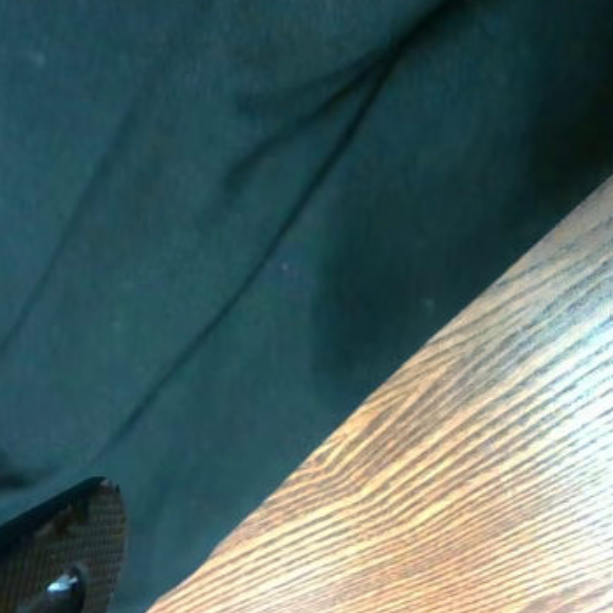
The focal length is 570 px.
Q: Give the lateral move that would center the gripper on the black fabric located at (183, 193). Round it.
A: 6 cm left
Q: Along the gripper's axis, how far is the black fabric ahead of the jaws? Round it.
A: roughly 9 cm
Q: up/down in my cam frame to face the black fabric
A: up
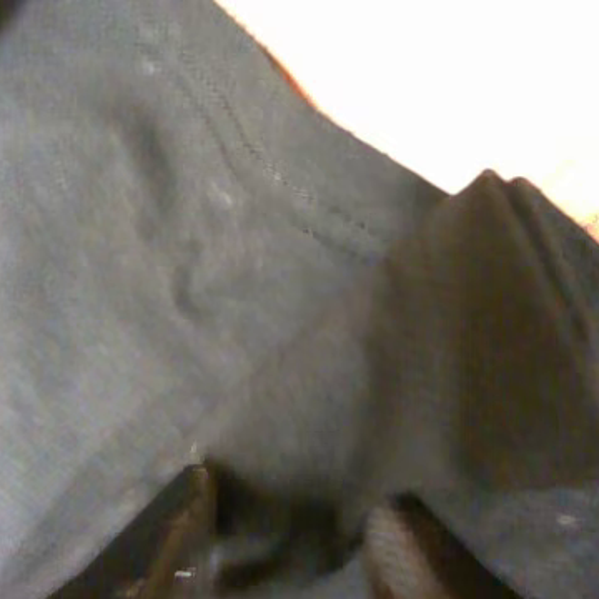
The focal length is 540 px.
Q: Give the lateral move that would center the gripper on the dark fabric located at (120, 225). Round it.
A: 4 cm left
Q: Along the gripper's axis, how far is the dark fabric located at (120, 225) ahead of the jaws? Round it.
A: roughly 6 cm
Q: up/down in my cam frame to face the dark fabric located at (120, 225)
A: up
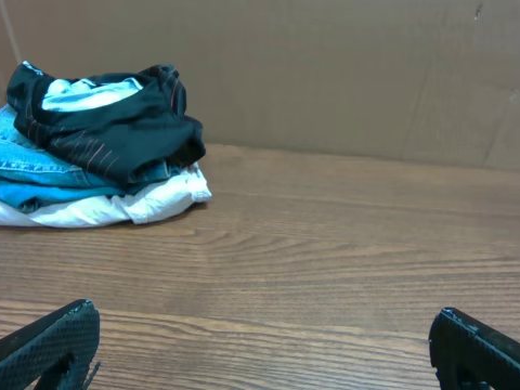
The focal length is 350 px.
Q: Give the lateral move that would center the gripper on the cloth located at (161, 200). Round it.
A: 12 cm left
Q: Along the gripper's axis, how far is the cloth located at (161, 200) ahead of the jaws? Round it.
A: roughly 28 cm
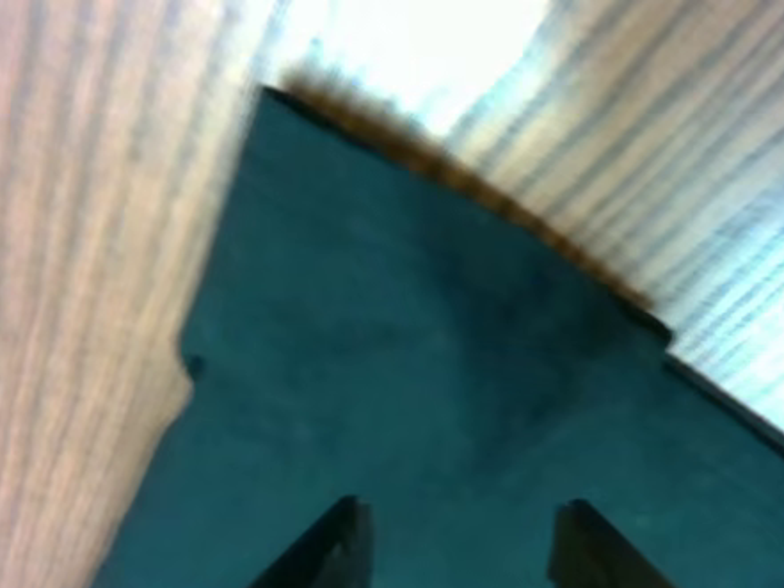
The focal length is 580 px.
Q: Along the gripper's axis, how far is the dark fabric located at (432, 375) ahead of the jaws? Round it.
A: roughly 7 cm
